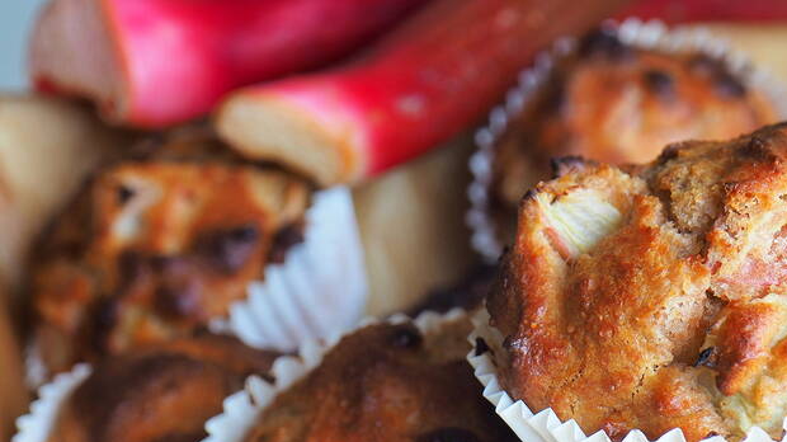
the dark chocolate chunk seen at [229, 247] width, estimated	0.011 m
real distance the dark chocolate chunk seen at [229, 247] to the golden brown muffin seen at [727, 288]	0.124 m
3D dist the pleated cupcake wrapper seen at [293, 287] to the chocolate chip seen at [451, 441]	0.089 m
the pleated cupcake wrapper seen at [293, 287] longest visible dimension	0.070 m
